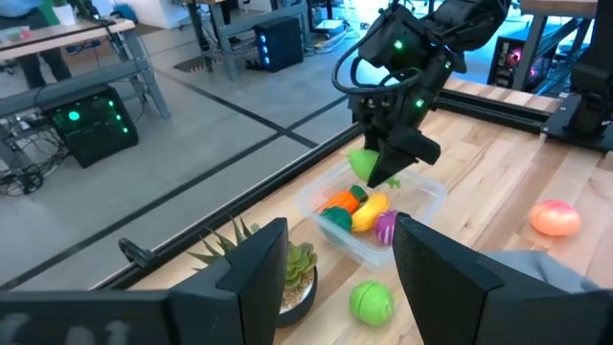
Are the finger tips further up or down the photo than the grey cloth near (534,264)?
up
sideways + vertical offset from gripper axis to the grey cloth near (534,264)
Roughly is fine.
right: 10 in and down: 7 in
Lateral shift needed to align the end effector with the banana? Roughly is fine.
right: 4 in
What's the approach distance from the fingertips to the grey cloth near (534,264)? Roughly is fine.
8 in
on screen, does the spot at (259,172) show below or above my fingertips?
above
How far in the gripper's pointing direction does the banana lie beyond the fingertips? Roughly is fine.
13 in
